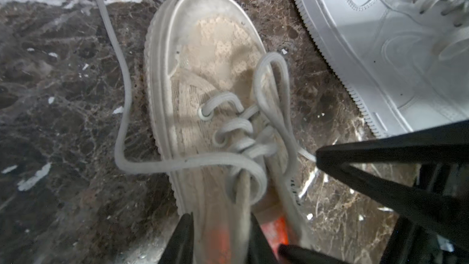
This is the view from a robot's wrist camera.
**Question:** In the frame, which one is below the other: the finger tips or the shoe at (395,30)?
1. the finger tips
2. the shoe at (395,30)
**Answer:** 1

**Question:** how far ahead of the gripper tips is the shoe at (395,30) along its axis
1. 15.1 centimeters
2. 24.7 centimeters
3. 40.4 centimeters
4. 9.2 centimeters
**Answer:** 1

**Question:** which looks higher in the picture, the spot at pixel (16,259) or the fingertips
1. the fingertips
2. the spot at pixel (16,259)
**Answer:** 1

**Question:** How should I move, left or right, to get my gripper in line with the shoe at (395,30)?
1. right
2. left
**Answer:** 1

